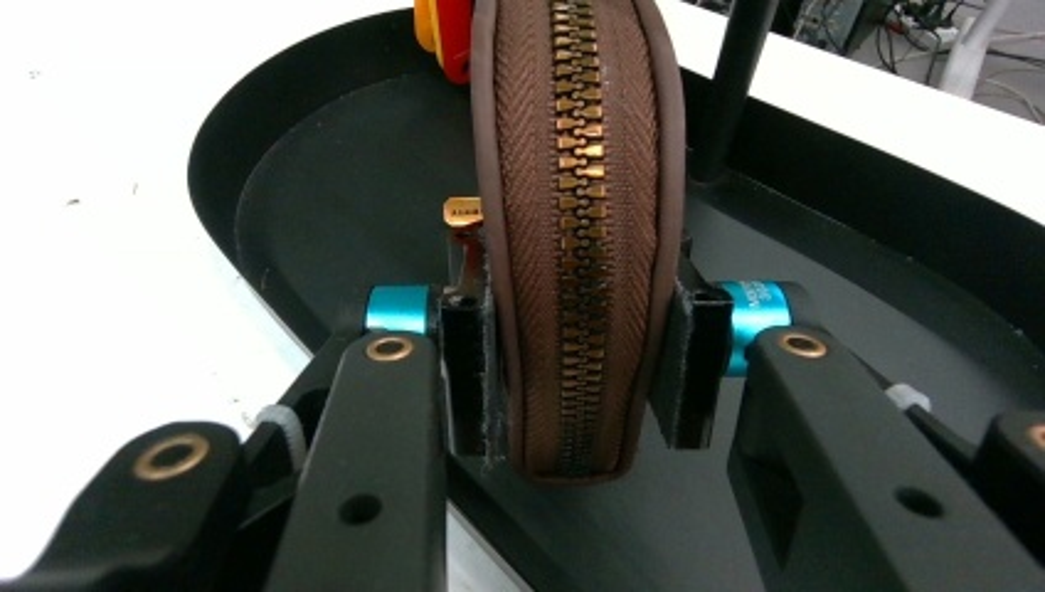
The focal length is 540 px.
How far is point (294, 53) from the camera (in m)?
0.208
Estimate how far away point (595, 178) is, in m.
0.075
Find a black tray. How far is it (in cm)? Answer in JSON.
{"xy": [331, 161], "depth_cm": 20.9}
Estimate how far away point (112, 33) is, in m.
0.284
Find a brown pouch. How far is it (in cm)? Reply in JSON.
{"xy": [577, 117], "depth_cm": 7.4}
